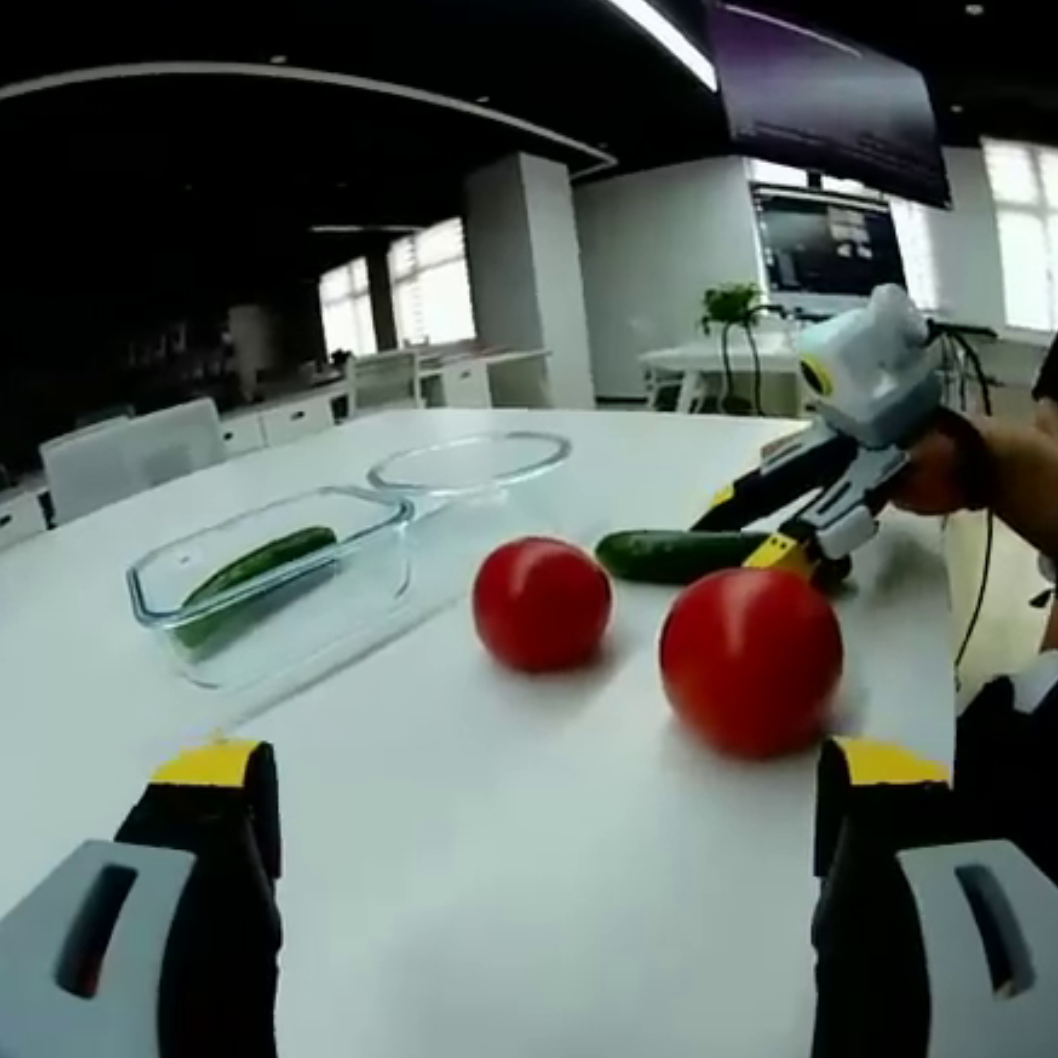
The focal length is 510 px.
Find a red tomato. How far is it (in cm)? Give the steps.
Pixel: (541, 596)
Edges: (473, 605), (611, 605)
Size in the image = 611 - 473 = 138 px
Actual size ≈ 6.6 cm
Depth = focal length · actual size / size in the image = 510 · 6.6 / 138 = 24.4 cm
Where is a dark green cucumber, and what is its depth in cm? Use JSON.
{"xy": [219, 621], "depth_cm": 23.5}
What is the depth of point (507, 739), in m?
0.202
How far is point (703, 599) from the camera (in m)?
0.179
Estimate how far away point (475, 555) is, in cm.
38.7
